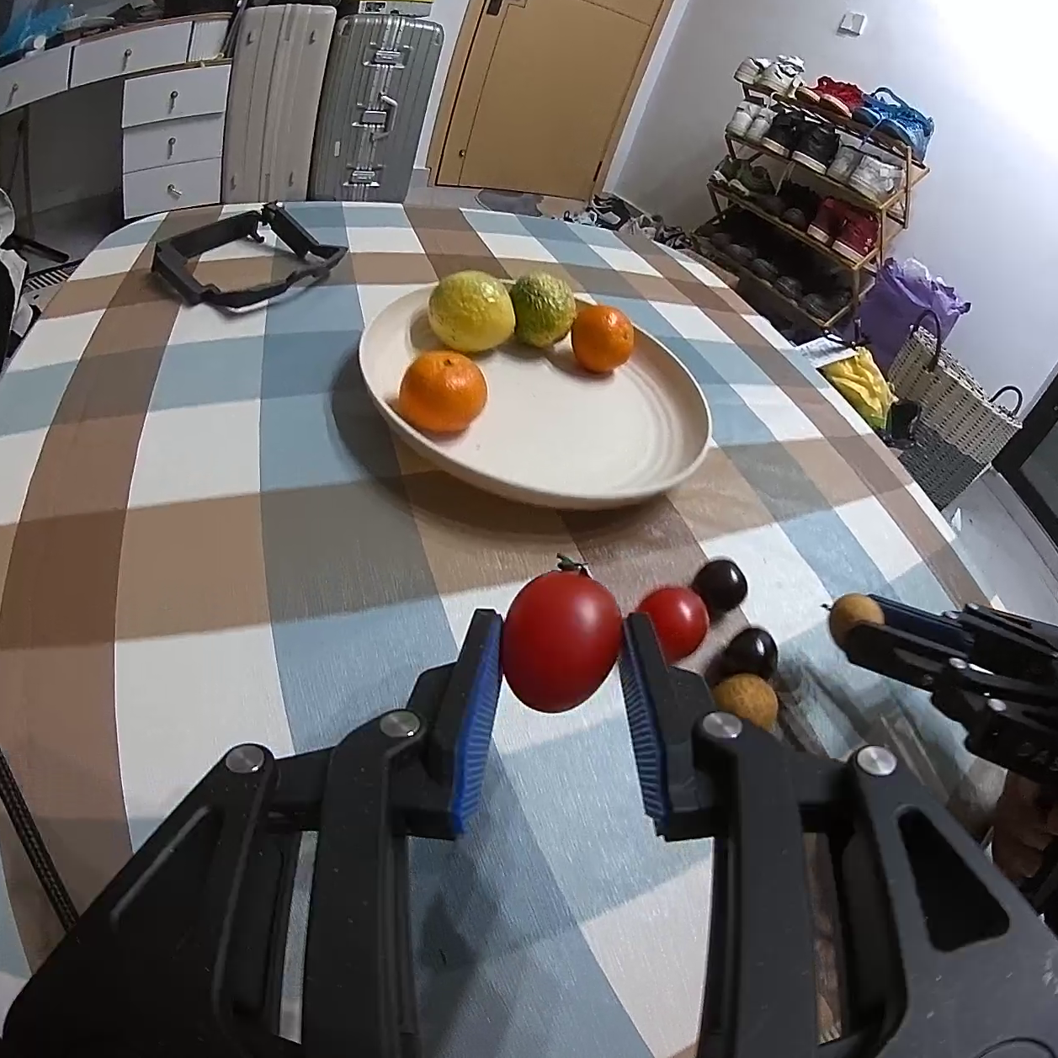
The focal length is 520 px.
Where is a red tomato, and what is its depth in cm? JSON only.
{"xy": [563, 626], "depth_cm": 11.1}
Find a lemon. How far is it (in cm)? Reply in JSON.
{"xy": [470, 303], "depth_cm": 27.3}
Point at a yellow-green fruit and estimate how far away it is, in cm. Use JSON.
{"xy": [544, 303], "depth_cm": 29.8}
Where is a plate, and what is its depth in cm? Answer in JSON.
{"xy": [558, 436], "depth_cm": 27.5}
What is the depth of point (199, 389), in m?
0.223
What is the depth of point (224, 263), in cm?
31.7
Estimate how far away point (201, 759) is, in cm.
11.9
